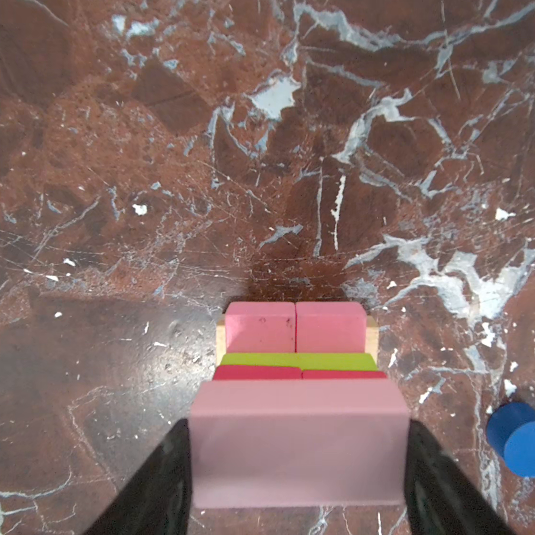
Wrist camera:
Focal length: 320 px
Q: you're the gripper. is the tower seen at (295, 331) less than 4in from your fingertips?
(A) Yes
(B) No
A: A
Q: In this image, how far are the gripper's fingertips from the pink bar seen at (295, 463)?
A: 0.3in
